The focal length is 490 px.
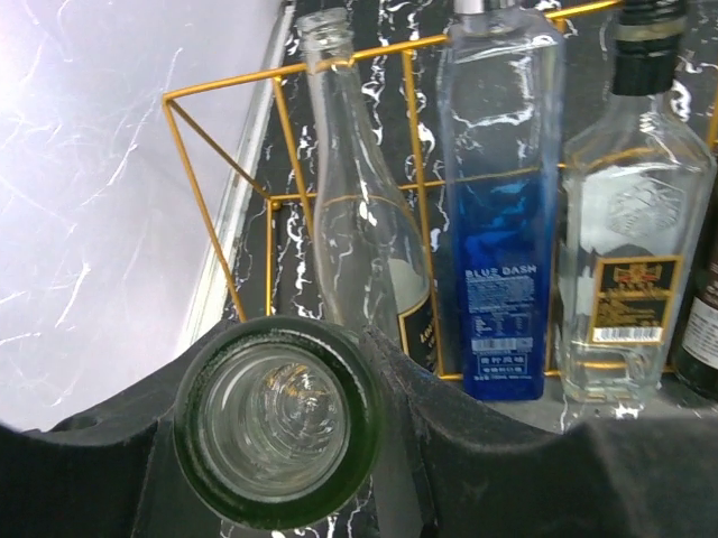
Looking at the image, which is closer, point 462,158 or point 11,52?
point 462,158

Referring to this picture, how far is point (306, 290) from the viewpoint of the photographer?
19.50 inches

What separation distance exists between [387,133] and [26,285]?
14.32 inches

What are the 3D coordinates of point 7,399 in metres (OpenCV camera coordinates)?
(-0.265, 0.099, 0.336)

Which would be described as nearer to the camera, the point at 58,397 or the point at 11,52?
the point at 11,52

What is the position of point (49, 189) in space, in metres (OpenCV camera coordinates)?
(-0.237, -0.061, 0.347)

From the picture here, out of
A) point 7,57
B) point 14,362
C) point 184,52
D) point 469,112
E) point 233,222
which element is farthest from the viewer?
point 233,222

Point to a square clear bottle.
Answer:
(636, 269)

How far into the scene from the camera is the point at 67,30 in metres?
0.34

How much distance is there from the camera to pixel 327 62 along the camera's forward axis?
10.95 inches

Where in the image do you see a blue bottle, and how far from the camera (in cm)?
(502,280), 32.4 cm

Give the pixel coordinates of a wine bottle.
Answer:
[275, 418]

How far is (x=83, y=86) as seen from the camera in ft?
1.18

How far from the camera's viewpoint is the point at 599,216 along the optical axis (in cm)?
31.0

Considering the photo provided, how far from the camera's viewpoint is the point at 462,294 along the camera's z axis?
335mm

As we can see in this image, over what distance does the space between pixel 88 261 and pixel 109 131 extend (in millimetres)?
113

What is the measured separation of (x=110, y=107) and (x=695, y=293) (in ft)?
1.51

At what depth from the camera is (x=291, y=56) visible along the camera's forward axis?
56.4 cm

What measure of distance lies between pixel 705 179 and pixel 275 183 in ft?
1.24

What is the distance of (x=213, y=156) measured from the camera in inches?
21.84

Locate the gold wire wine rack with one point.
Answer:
(221, 84)
